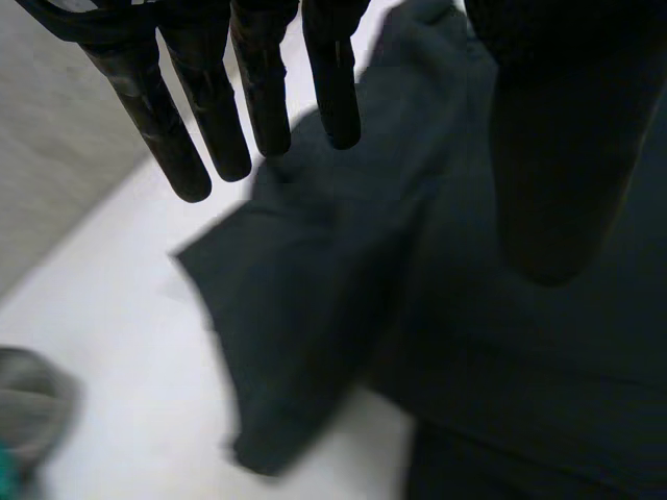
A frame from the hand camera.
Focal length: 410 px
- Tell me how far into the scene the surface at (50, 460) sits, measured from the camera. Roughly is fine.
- Approximately 30 centimeters.
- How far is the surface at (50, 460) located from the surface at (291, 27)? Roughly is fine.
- ~83 centimeters
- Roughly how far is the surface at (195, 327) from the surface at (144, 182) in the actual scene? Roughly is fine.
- About 40 centimeters apart.
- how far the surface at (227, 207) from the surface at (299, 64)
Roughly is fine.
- roughly 33 centimeters
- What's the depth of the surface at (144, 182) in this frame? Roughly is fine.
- That's 64 centimeters.
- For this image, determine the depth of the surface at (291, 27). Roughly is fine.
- I'd say 84 centimeters.
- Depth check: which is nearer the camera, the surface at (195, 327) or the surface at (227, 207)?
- The surface at (195, 327) is closer.
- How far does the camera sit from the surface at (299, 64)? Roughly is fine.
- That's 64 centimeters.
